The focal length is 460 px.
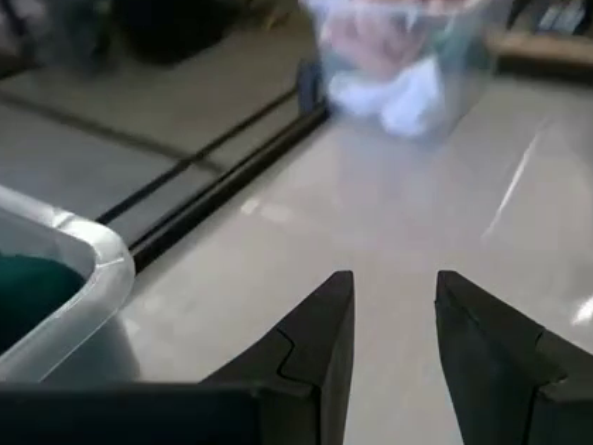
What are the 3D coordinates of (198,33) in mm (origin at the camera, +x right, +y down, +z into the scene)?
(-673, -1323, 3278)

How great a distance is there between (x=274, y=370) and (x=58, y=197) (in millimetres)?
2225

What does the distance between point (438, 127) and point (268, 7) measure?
380.2cm

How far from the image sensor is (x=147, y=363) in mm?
329

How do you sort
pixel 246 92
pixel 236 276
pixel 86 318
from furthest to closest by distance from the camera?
1. pixel 246 92
2. pixel 236 276
3. pixel 86 318

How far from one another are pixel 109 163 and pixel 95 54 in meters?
1.409

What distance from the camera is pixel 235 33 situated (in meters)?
3.541

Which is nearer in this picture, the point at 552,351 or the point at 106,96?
the point at 552,351

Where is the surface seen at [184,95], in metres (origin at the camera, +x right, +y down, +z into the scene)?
(-0.636, -0.735, 2.730)

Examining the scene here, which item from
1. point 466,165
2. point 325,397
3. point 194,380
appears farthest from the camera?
point 466,165

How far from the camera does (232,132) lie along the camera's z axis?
2.323 m

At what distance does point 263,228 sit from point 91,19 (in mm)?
3276

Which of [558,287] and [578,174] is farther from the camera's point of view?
[578,174]

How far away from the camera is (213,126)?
7.820 ft

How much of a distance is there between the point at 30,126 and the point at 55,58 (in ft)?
2.992

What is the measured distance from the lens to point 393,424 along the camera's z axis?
0.265 meters

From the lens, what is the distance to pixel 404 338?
30.9 cm

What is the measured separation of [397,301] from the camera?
33.5 centimetres

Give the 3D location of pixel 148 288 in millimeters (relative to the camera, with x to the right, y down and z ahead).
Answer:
(-116, 53, 385)

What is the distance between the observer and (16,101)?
9.671ft

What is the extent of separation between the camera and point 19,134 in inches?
101.03

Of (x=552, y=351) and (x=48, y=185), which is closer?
(x=552, y=351)

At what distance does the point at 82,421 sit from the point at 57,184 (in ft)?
7.678
